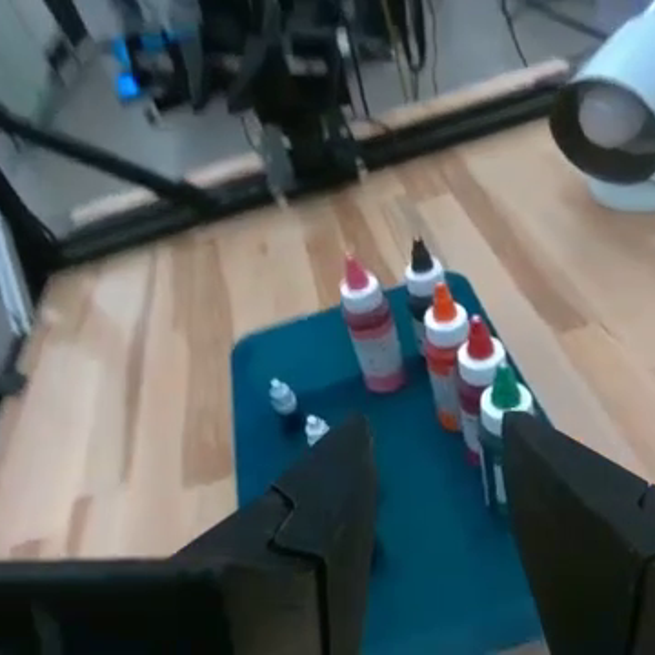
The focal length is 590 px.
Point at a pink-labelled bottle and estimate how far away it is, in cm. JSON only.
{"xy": [366, 310], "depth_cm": 41.3}
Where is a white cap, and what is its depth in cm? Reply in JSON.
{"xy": [475, 370], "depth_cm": 33.2}
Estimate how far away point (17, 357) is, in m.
0.623
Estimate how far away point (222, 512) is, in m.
0.420
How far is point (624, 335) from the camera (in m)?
0.459
